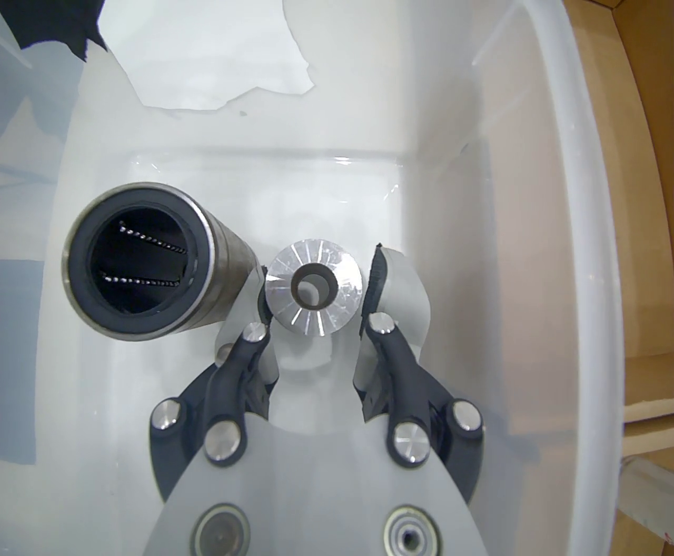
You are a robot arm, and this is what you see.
The silver slotted bushing at <337, 308> and the steel linear bearing at <210, 274> sit about 46 millimeters from each other.
Looking through the camera, the silver slotted bushing at <337, 308> is about 97 millimeters away.
The z-distance from the camera to the steel linear bearing at <210, 274> is 81 millimeters.
Looking through the camera, the point at <254, 446> is about 56 millimeters away.
